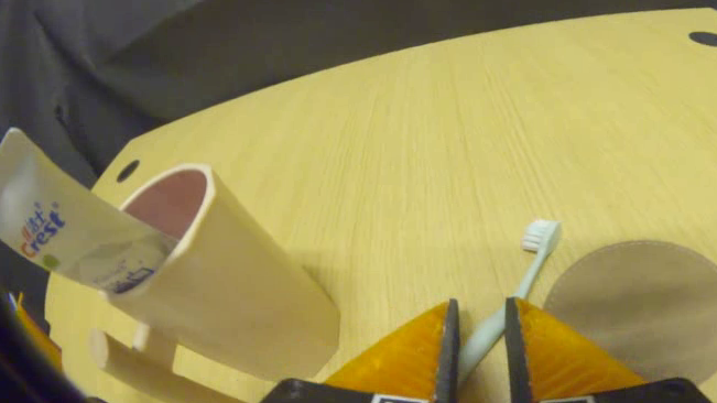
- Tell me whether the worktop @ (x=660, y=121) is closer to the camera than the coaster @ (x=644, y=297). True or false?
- False.
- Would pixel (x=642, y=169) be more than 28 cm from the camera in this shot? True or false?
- False.
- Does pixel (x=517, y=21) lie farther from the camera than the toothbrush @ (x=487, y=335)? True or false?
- True.
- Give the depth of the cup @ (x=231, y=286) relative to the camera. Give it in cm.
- The depth is 11.5 cm.
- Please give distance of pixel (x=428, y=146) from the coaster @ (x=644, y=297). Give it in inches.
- Close to 7.2 in.
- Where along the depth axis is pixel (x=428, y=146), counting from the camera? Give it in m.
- Its depth is about 0.249 m.
